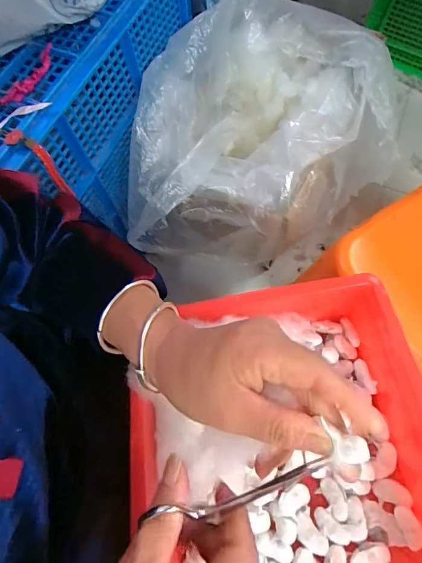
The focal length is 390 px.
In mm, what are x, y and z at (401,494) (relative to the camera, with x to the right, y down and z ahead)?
(170, 179, 386)

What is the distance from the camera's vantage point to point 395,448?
0.402 metres

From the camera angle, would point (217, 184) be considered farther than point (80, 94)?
Yes

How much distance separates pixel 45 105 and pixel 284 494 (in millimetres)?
483

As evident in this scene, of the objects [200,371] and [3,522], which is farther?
[3,522]

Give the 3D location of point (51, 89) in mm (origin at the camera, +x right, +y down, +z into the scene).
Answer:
(-205, -250, 455)

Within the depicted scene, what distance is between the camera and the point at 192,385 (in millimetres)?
256

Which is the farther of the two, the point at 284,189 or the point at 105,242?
the point at 284,189

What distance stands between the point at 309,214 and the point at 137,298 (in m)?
0.463

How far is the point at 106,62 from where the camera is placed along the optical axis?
1.644 feet

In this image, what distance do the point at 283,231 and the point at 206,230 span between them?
135 mm

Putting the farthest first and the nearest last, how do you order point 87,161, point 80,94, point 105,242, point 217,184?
point 217,184 > point 87,161 > point 80,94 > point 105,242

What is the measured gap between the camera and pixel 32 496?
12.08 inches

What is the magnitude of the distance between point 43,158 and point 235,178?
32.3 cm

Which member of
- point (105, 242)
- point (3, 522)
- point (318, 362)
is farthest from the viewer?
point (105, 242)

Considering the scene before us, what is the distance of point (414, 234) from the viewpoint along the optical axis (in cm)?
61.5

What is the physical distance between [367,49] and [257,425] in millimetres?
685

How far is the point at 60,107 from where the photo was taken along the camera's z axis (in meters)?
0.445

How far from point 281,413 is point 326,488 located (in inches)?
7.72

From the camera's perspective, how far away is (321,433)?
0.774 feet

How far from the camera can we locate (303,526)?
38.7 centimetres

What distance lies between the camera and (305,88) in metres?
0.689

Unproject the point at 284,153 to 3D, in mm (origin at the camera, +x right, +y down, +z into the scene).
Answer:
(123, -219, 607)
